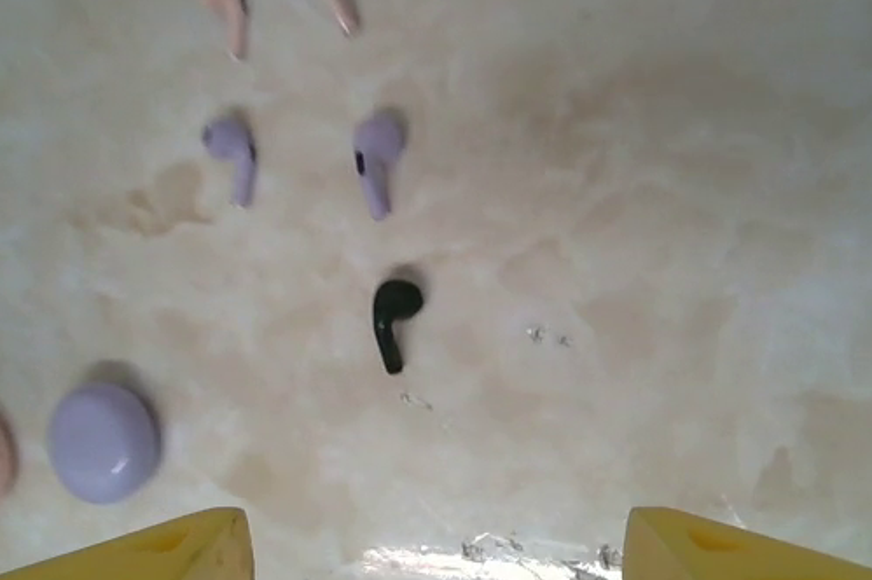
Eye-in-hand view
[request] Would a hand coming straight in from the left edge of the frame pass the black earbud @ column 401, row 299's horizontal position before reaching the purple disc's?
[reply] no
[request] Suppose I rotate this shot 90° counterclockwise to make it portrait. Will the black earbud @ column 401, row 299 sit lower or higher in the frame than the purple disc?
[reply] higher
